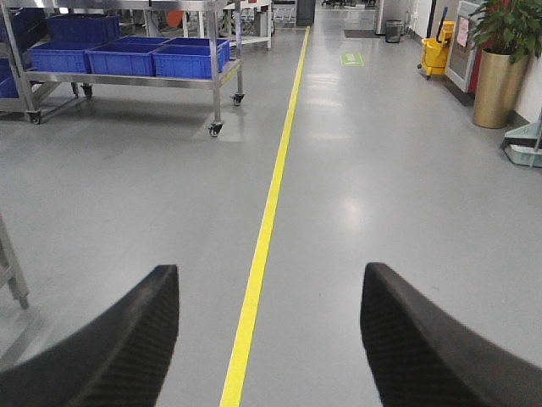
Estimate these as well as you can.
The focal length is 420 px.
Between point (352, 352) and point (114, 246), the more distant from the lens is point (114, 246).
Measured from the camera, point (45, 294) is 4.5 ft away.
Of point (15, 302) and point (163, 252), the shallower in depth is point (15, 302).
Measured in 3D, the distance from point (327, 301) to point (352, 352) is 0.8 ft.
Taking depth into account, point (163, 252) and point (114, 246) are 0.6 ft apart.
